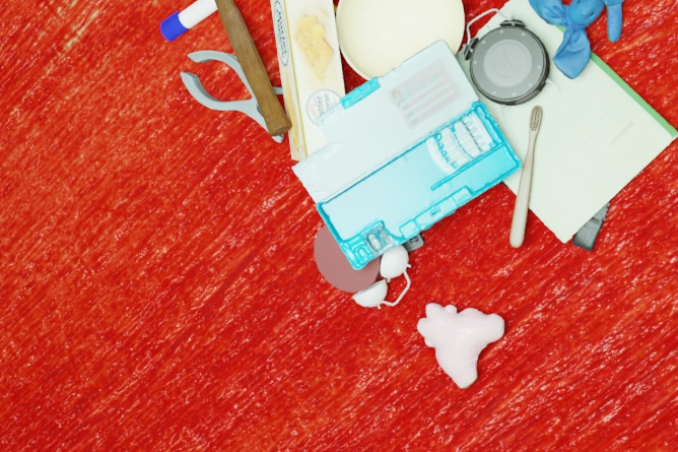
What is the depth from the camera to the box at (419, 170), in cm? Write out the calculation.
Edges: (315, 206), (483, 103)
True span across the line of sight ≈ 22.6 cm
Span in the image = √((483 − 315)² + (206 − 103)²) = 197 px
Focal length ≈ 930 px
Distance from the camera = focal length × true span ÷ span in the image = 930 × 22.6 ÷ 197 = 106.7 cm
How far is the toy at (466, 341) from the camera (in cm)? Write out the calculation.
Edges: (500, 316), (457, 386)
True span across the line of sight ≈ 9.8 cm
Span in the image = √((500 − 457)² + (386 − 316)²) = 82 px
Distance from the camera = focal length × true span ÷ span in the image = 930 × 9.8 ÷ 82 = 111.1 cm
